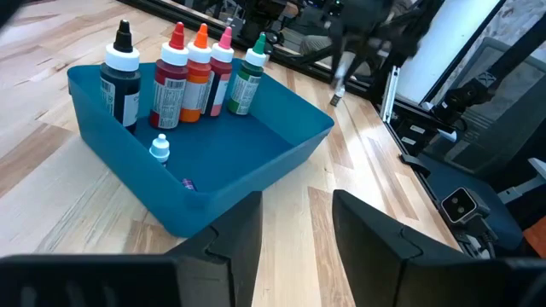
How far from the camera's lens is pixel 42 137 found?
26.0 centimetres

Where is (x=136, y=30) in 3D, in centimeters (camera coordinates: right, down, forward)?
(-27.6, -25.2, 54.7)

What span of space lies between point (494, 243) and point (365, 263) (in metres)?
0.409

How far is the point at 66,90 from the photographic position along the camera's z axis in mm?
324

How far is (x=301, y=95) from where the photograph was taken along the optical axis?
2.000 ft

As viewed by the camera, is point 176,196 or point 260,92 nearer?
point 176,196

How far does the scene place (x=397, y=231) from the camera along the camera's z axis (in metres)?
0.070

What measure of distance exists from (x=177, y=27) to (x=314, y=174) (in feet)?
0.807

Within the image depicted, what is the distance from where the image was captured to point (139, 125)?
32.5 centimetres

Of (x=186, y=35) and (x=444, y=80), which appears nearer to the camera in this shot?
(x=186, y=35)

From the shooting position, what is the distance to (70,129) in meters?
0.282

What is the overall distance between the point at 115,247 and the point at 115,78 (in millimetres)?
146

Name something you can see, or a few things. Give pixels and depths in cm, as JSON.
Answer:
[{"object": "small pale-blue-capped bottle", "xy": [159, 148], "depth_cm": 25.1}]

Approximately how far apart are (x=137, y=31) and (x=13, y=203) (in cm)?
45.0

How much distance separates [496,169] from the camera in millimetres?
1527

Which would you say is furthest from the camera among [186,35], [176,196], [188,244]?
[186,35]

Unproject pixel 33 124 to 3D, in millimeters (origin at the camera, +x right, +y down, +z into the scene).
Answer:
(-237, -31, 267)

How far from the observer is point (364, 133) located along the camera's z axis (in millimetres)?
576
